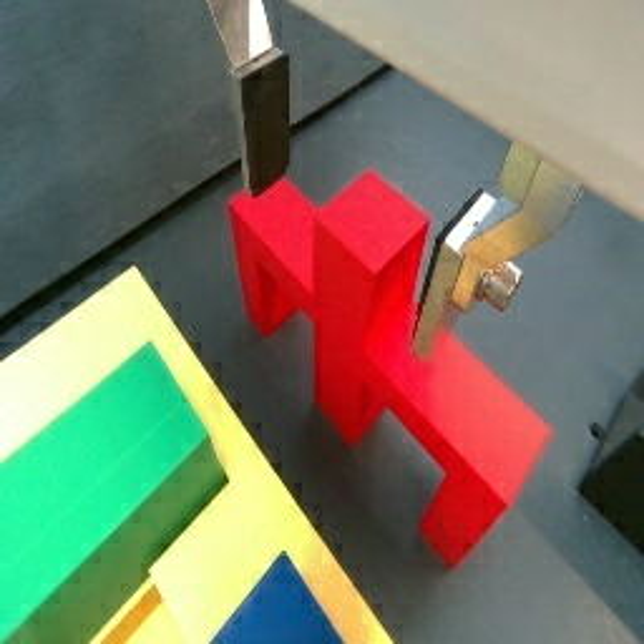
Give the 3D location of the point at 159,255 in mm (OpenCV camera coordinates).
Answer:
(-107, -36, 273)

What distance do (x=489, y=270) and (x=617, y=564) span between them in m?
0.149

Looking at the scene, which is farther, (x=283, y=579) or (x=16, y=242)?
(x=16, y=242)

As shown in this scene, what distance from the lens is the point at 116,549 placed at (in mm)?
115

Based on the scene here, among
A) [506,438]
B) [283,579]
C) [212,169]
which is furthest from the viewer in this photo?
[212,169]

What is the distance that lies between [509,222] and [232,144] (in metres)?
0.250

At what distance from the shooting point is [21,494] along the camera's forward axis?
113 mm

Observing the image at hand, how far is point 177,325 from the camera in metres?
0.245

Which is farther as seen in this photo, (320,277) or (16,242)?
(16,242)

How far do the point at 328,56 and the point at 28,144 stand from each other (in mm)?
234

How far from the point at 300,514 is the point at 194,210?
212mm

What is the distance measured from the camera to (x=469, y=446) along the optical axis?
0.135m

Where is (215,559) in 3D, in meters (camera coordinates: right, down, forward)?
(-0.033, 0.059, 0.131)

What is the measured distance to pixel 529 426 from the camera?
0.139 metres

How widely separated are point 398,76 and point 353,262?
313mm

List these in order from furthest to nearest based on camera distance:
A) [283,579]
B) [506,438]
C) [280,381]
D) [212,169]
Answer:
[212,169]
[280,381]
[506,438]
[283,579]

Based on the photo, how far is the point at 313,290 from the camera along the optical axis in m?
0.168

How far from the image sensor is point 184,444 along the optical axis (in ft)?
0.399

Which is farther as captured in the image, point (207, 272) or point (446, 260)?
point (207, 272)

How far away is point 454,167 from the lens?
32.0cm

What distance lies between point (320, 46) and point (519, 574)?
0.322 meters

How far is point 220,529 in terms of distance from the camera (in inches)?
5.31

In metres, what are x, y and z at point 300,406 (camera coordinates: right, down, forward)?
(-0.008, 0.034, 0.219)
